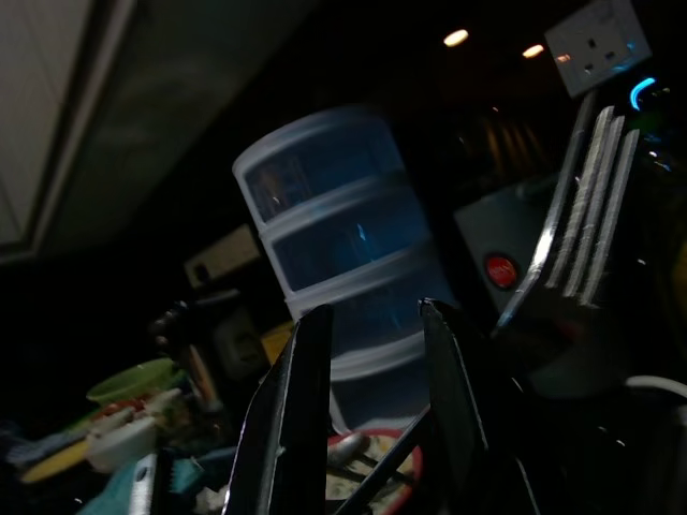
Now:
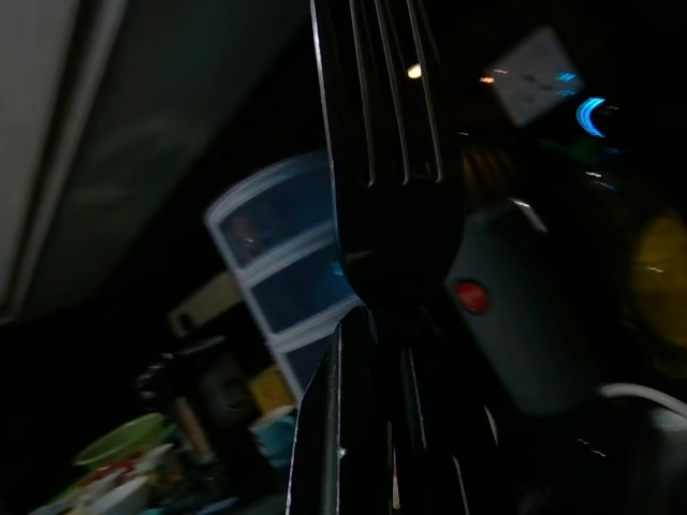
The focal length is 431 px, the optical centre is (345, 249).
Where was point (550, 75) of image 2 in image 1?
[617, 41]
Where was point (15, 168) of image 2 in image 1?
[42, 101]
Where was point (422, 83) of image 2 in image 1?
moved
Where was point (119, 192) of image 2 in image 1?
[144, 136]
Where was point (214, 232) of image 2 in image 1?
[241, 182]
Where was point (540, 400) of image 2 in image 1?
[559, 384]
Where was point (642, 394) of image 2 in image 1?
[669, 388]
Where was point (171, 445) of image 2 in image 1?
[179, 391]
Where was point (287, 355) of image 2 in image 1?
[303, 314]
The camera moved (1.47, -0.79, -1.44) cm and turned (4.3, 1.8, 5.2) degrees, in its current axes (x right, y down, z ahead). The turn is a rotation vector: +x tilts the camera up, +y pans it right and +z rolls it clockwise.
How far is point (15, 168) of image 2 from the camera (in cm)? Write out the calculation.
Same point in image 1: (42, 101)
Lens distortion: small
With the camera's turn undone = (42, 101) rotated by (-4.3, -1.8, -5.2) degrees = (17, 162)
Shift in y = 162 − 168 = -6 px, too small to triangulate
Depth ≈ 70.2 cm
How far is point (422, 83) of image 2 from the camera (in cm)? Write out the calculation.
Same point in image 1: it moved, so can't triangulate
Depth ≈ 9.8 cm
